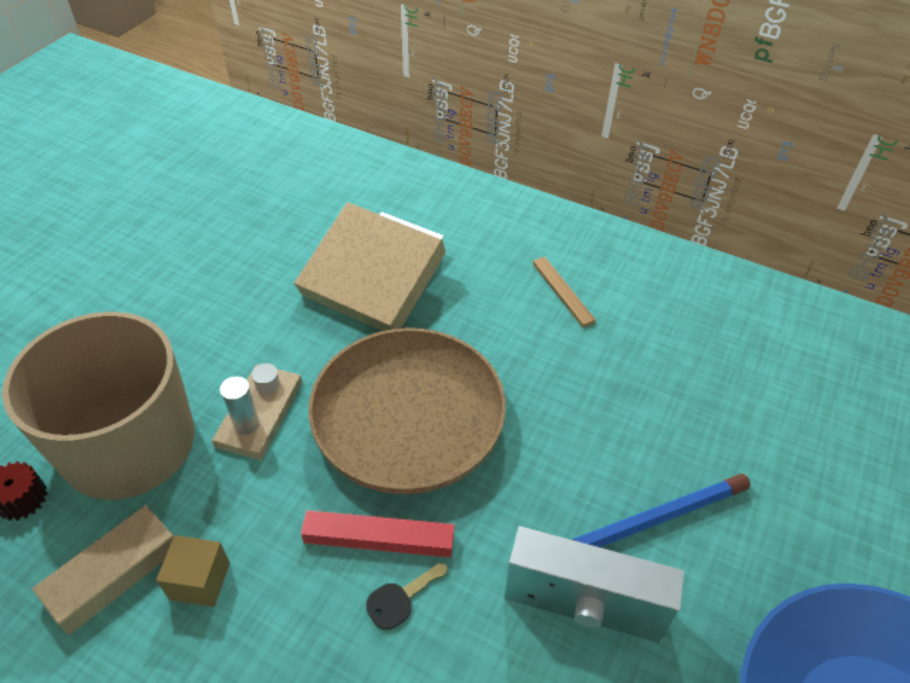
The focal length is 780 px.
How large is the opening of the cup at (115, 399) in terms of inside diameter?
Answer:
8.9 cm
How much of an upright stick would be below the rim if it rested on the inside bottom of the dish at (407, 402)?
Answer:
1.9 cm
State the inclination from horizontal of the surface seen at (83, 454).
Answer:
87°
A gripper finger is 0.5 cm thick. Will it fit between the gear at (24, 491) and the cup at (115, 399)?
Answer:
Yes
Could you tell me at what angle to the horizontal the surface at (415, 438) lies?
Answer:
0°
